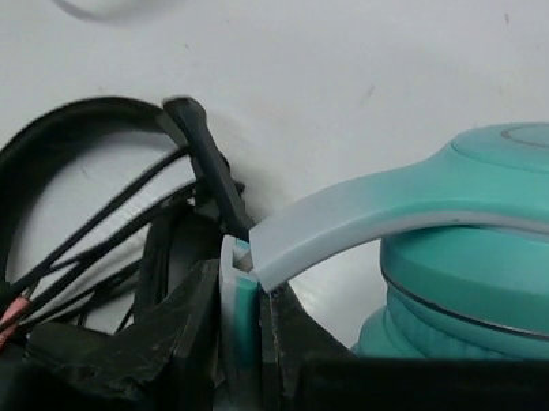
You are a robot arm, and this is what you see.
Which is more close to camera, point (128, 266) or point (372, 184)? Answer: point (372, 184)
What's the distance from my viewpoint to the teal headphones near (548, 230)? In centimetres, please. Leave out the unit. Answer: 10.7
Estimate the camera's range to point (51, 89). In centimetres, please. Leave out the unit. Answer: 35.3
